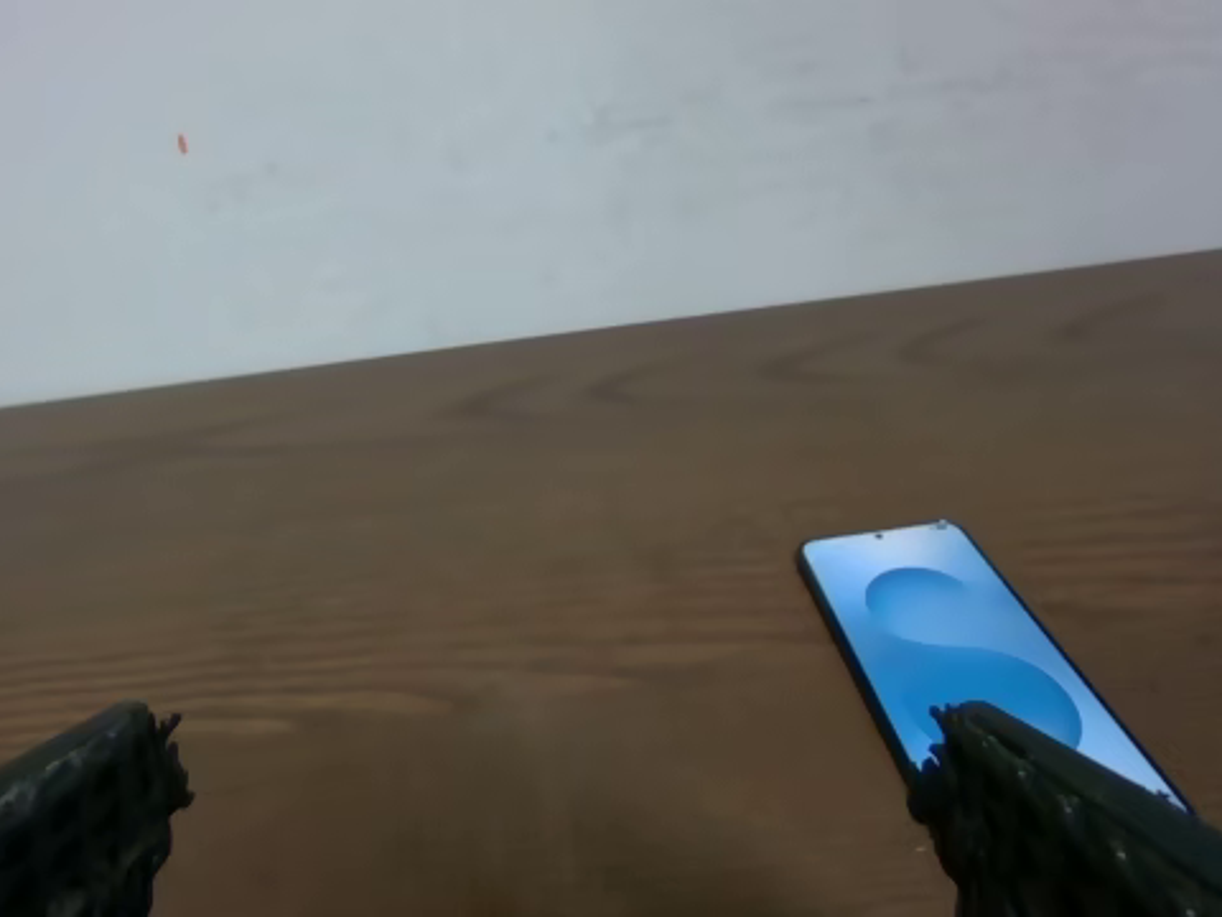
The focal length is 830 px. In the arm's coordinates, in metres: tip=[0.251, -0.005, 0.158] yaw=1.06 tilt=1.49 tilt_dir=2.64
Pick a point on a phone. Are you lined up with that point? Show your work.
Phone: pixel (945, 640)
Spot straight below the gripper: below the image
Offset right in the image ≈ 0.138 m
Offset up in the image ≈ 0.168 m
Image right, in the arm's axes = (cos(yaw), sin(yaw)) = (cos(1.06), sin(1.06)) = (0.489, 0.872)
Image up, in the arm's axes = (-sin(yaw), cos(yaw)) = (-0.872, 0.489)
Move = offset right · image right + offset up · image up = 0.138 · (0.489, 0.872) + 0.168 · (-0.872, 0.489) = (-0.079, 0.202) m
Goal = tip + move = (0.251, -0.005) + (-0.079, 0.202) = (0.172, 0.197) m
Distance to move = √((-0.079)² + 0.202²) = 0.217 m
Lined up (within 0.02 m)? 0.217 ≥ 0.02, so no
